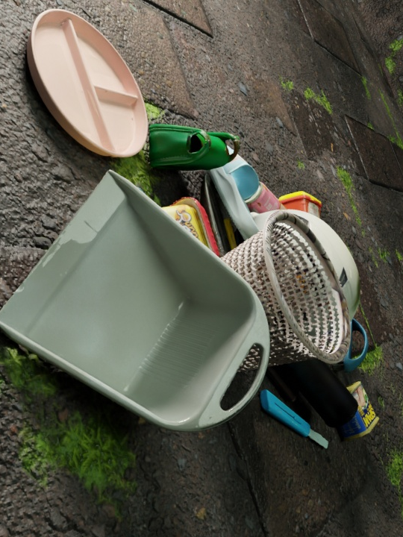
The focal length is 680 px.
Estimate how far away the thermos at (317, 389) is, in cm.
115.2
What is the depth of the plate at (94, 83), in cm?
98.9
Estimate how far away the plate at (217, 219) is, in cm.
111.6
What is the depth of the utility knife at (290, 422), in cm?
116.0
